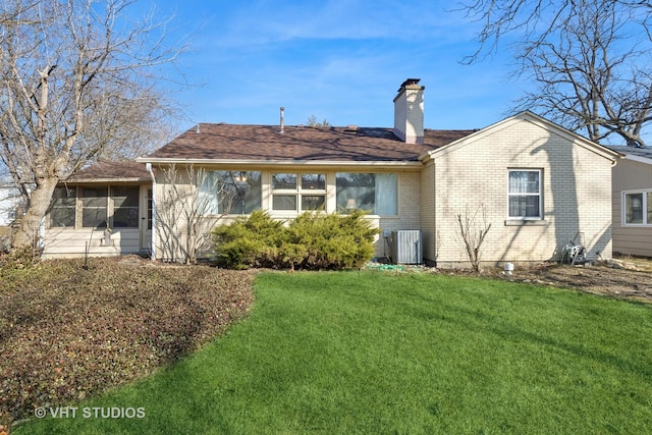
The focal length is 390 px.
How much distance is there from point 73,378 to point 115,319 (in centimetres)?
141

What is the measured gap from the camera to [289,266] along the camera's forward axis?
9.71 meters

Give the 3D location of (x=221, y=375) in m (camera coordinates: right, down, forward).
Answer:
(-1.07, 1.62, 4.03)

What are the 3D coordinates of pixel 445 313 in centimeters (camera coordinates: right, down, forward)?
(178, 143, 586)

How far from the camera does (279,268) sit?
9.64 m

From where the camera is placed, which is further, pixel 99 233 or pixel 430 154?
pixel 99 233

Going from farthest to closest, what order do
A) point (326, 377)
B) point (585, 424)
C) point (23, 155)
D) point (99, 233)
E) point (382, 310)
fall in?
1. point (99, 233)
2. point (23, 155)
3. point (382, 310)
4. point (326, 377)
5. point (585, 424)

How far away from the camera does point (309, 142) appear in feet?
42.9

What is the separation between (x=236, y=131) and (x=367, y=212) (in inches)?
246

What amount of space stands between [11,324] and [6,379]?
1.67m

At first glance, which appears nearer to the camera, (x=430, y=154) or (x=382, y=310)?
(x=382, y=310)

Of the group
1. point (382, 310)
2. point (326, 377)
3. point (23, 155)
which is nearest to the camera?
point (326, 377)

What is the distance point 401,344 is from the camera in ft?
15.5

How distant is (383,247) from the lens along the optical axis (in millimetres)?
11352

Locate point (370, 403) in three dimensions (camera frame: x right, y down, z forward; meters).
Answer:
(0.39, 1.65, 3.49)

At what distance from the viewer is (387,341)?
4.80m

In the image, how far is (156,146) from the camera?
67.9 ft

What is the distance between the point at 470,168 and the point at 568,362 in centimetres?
680

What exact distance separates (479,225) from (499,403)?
741cm

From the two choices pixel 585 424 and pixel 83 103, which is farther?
pixel 83 103

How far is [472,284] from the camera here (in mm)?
7734

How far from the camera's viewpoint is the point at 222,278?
7.76m

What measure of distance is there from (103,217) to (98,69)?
5374 millimetres
